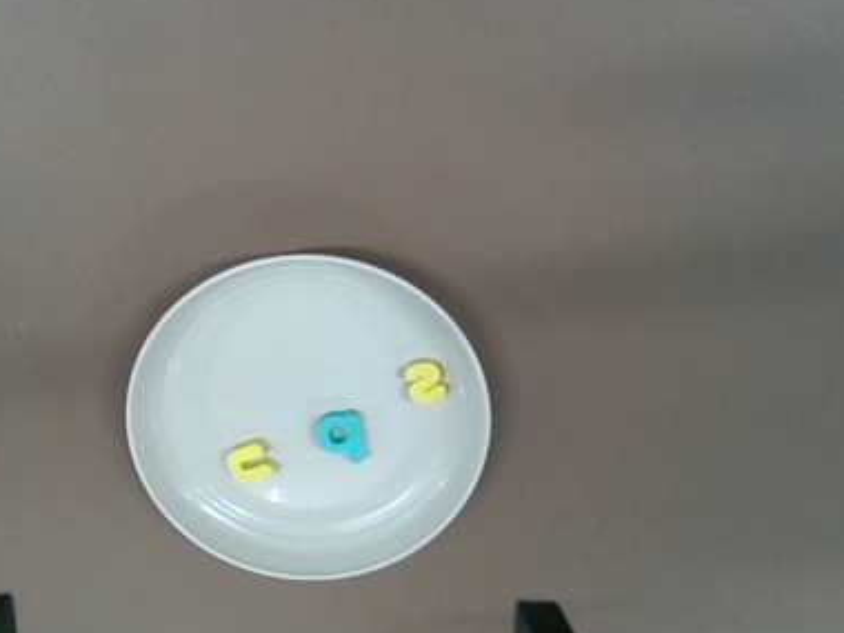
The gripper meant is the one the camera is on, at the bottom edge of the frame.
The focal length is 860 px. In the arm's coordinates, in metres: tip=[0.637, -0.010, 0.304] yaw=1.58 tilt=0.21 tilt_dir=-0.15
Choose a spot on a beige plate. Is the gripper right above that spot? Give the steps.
Beige plate: at (280, 327)
Where the gripper would land: (321, 236)
Offset right in the image ≈ -0.022 m
Offset up in the image ≈ -0.051 m
Image right, in the arm's axes = (cos(yaw), sin(yaw)) = (cos(1.58), sin(1.58)) = (-0.009, 1.000)
Image up, in the arm's axes = (-sin(yaw), cos(yaw)) = (-1.000, -0.009)
Move = offset right × image right + offset up × image up = -0.022 × (-0.009, 1.000) + (-0.051) × (-1.000, -0.009) = (0.051, -0.022) m
New position = tip + move = (0.637, -0.010) + (0.051, -0.022) = (0.688, -0.032) m
Length of the move = √(0.051² + (-0.022)²) = 0.056 m
Lined up (within 0.02 m)? 0.056 ≥ 0.02, so no
